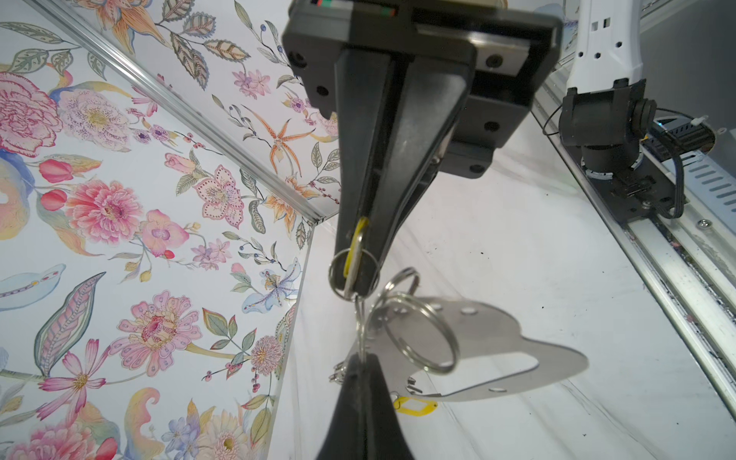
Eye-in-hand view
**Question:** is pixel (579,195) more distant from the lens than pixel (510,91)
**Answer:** yes

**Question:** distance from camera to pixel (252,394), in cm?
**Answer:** Looks like 63.4 centimetres.

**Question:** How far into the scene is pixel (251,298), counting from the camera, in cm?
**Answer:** It's about 72.4 centimetres away.

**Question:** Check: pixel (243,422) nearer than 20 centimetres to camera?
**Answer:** no

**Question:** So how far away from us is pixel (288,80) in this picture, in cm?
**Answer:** Roughly 65.8 centimetres from the viewpoint.

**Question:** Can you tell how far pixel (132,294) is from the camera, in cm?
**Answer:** 52.7 centimetres, roughly.

